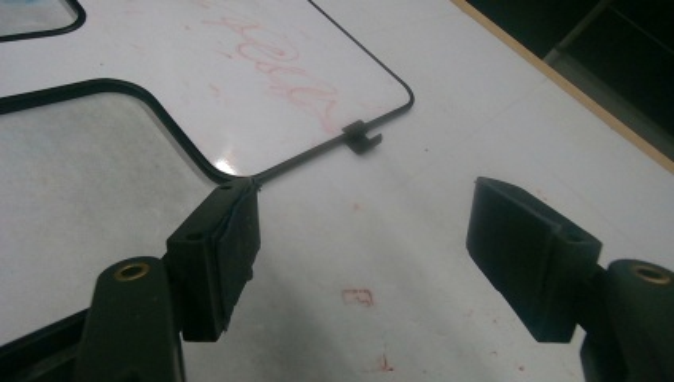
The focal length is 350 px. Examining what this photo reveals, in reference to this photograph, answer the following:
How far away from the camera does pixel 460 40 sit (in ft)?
1.125

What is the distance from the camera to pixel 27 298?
108mm

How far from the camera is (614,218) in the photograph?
0.827ft

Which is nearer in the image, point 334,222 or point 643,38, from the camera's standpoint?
point 334,222

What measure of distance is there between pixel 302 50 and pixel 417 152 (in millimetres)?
103

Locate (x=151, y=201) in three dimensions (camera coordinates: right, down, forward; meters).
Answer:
(-0.075, 0.004, 0.140)

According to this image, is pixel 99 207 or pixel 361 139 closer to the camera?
pixel 99 207

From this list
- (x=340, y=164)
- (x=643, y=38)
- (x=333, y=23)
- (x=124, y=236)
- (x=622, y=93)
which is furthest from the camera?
(x=622, y=93)

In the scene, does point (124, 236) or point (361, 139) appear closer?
point (124, 236)

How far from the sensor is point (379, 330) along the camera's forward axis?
0.142m

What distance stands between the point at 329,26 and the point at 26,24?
182mm

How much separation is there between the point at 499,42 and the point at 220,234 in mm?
407

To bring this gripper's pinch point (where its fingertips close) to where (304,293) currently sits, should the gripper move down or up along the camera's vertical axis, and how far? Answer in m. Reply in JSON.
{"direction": "down", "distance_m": 0.035}

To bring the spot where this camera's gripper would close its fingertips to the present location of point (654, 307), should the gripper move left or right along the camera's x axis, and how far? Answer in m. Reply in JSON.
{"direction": "right", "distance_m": 0.042}

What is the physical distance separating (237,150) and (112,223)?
0.061 metres

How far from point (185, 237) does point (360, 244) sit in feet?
0.344

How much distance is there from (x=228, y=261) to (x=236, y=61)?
0.527 ft

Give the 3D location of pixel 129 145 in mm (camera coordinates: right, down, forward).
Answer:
(-91, -20, 150)

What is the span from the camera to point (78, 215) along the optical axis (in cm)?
12.7

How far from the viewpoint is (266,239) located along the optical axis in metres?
0.148

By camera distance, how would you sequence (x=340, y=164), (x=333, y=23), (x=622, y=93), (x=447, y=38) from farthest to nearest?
(x=622, y=93) → (x=447, y=38) → (x=333, y=23) → (x=340, y=164)

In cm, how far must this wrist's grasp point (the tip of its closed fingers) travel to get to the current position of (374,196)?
7.2

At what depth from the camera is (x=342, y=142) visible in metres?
0.198

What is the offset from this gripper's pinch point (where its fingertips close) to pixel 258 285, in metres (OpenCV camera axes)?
(-0.039, 0.031, 0.023)

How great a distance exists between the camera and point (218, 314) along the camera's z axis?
0.234ft

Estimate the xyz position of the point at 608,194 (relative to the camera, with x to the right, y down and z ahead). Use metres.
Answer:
(0.213, 0.003, 0.269)

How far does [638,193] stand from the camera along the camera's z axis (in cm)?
28.6
